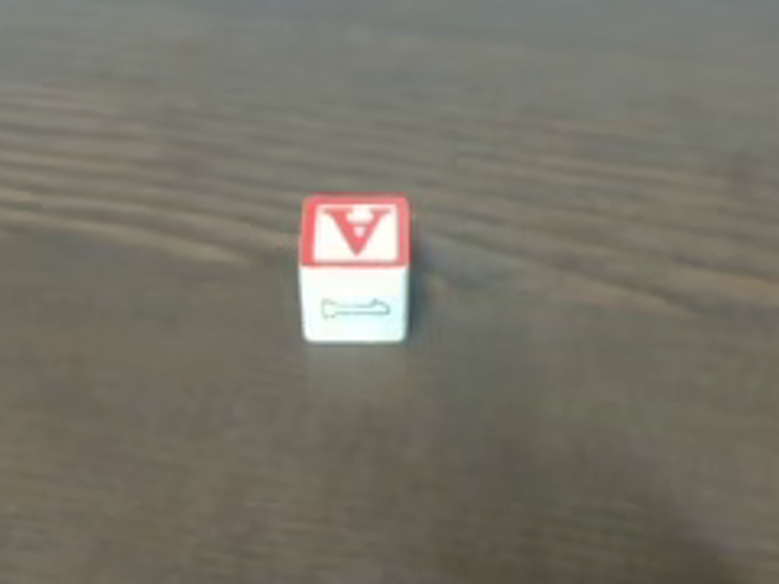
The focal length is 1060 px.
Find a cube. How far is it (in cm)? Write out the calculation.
Location: (352, 228)
Edge pixels: (355, 196), (355, 342)
Size in pixels = 342 − 196 = 146 px
Actual size ≈ 4.2 cm
Depth = focal length × actual size ÷ size in pixels = 1060 × 4.2 ÷ 146 = 30.5 cm
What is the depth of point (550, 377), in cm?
30.1
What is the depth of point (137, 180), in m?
0.355
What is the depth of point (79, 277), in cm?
32.0
